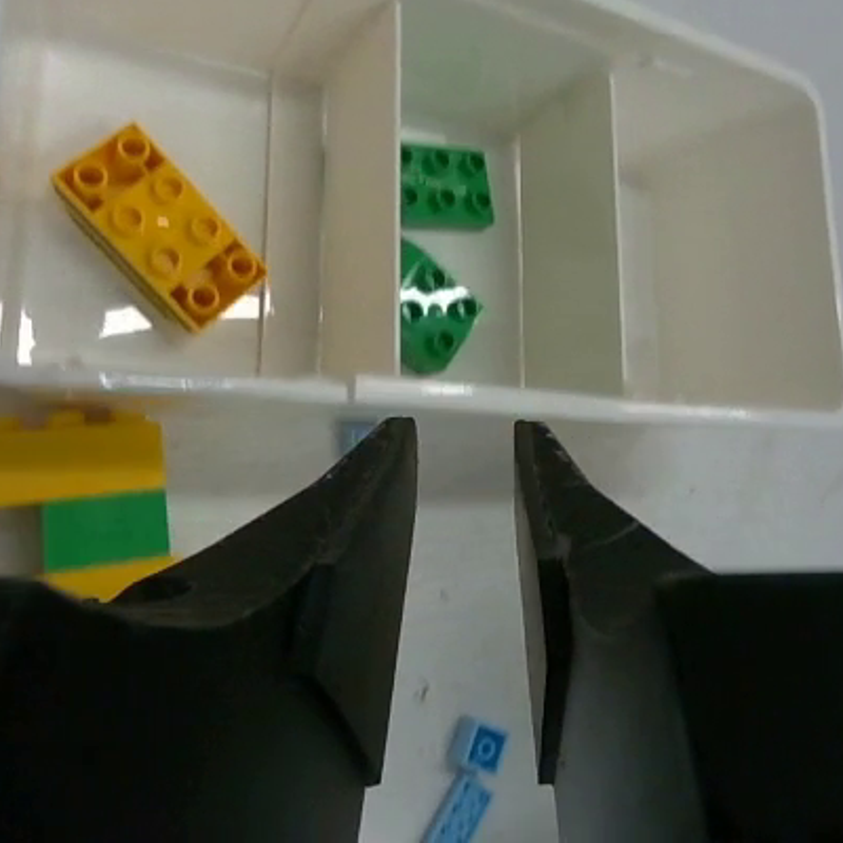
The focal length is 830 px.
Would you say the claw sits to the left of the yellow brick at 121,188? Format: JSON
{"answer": false}
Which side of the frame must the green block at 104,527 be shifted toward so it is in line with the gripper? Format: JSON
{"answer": "right"}
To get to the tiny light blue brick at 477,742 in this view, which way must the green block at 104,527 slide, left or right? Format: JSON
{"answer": "right"}
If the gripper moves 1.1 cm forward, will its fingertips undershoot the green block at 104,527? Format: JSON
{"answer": true}
